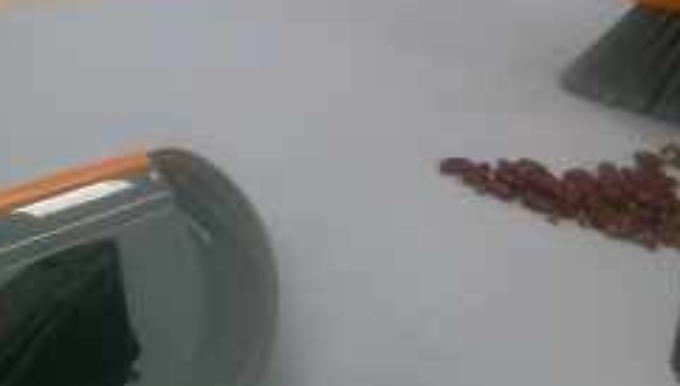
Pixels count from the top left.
The pan at pixel (23, 238) and the surface at (438, 353) are 5.6 inches apart.
In this image, the depth of the pan at pixel (23, 238) is roughly 8.1 inches.
From where the picture was taken, the surface at (320, 88) is about 12.7 inches away.
From the camera's viewpoint, the closer of the surface at (543, 356) and the surface at (308, 71) is the surface at (543, 356).
In camera coordinates, the surface at (328, 105) has a depth of 12.3 inches.
In camera coordinates, the surface at (119, 100) has a depth of 11.4 inches.
The range from the camera to the surface at (438, 353) is 7.7 inches.
